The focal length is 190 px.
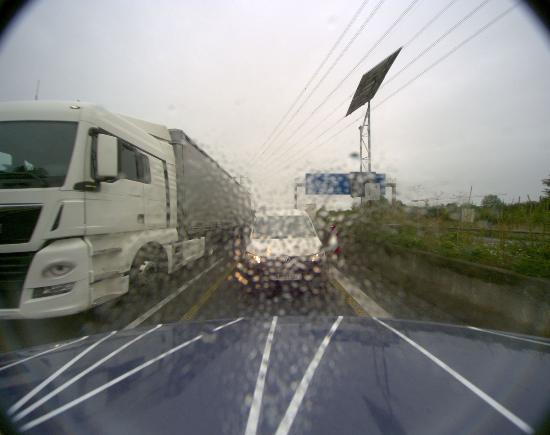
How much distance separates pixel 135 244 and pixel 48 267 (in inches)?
47.5

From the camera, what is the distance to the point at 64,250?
2488 mm

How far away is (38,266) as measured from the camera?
2429mm

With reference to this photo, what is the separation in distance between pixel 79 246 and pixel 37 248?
1.27 feet

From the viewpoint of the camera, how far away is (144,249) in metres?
3.77

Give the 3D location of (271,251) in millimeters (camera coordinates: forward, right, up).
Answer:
(3963, -91, -647)

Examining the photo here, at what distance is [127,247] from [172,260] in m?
1.45

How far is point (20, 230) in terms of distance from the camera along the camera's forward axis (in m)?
2.36

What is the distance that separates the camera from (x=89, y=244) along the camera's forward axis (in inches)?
107

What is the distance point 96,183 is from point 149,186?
1.35m

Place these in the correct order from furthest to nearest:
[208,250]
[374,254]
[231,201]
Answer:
1. [231,201]
2. [208,250]
3. [374,254]

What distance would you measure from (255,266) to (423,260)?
10.8 feet

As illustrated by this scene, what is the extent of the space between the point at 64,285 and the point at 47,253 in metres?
0.46

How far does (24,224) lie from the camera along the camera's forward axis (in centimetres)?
237

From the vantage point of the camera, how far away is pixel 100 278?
120 inches

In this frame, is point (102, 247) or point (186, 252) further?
point (186, 252)

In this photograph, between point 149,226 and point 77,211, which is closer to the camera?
point 77,211

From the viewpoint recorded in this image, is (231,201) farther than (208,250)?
Yes

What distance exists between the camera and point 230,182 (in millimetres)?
10988

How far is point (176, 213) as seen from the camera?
5247 mm

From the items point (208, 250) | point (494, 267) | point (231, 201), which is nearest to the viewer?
point (494, 267)

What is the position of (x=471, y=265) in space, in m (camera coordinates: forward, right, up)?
(2.85, 2.88, -0.67)

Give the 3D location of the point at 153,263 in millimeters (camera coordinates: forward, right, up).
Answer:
(4184, -2656, -941)
